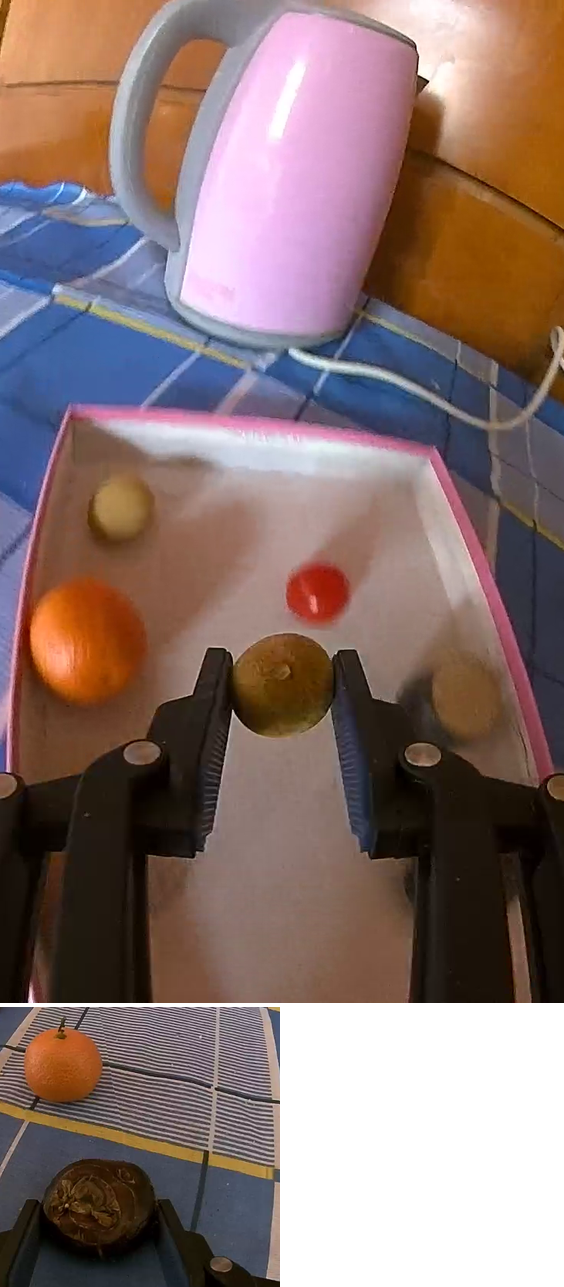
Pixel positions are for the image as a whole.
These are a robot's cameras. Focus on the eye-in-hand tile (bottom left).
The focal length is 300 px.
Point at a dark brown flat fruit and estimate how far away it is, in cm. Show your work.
Pixel: (100, 1206)
Edges: (63, 1239), (139, 1167)
Size in pixels = √((139 - 63)² + (1239 - 1167)²) = 105 px
Physical size ≈ 3.9 cm
Distance from the camera = focal length · physical size / size in pixels = 300 · 3.9 / 105 = 11.1 cm
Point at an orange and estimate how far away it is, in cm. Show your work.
Pixel: (63, 1066)
Edges: (29, 1043), (94, 1088)
Size in pixels = √((94 - 29)² + (1088 - 1043)²) = 79 px
Physical size ≈ 4.0 cm
Distance from the camera = focal length · physical size / size in pixels = 300 · 4.0 / 79 = 15.2 cm
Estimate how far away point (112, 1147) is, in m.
0.143
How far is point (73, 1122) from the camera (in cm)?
15.2
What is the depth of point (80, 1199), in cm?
10.5
